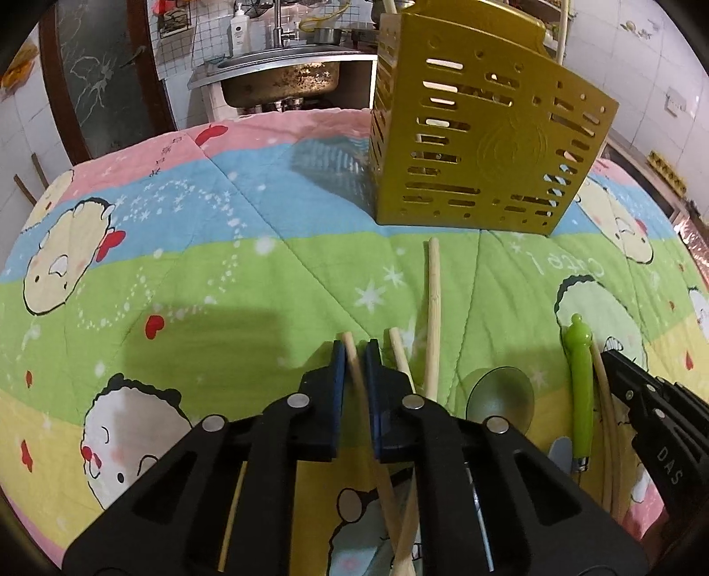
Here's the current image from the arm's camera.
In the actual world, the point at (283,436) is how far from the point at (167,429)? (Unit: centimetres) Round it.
8 centimetres
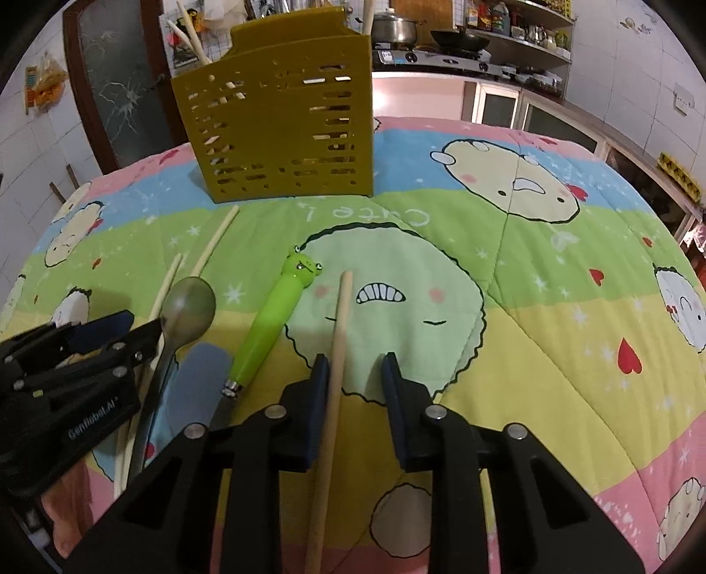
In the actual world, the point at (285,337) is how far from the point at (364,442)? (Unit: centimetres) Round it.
6 centimetres
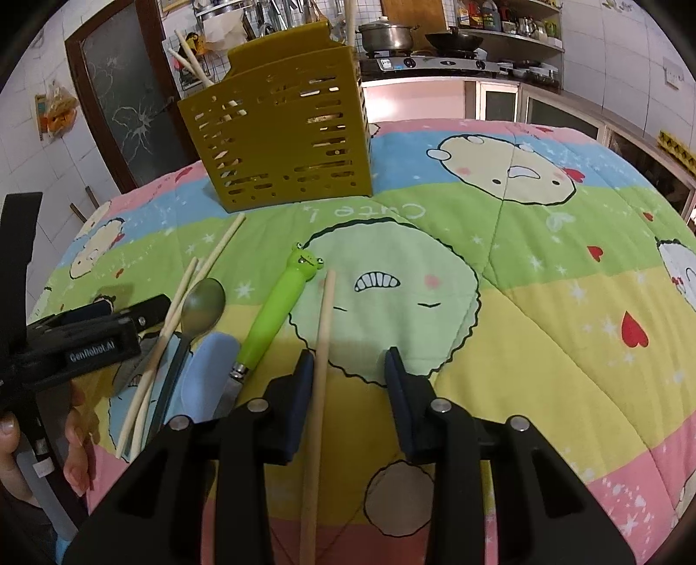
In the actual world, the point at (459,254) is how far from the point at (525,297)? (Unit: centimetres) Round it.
5 centimetres
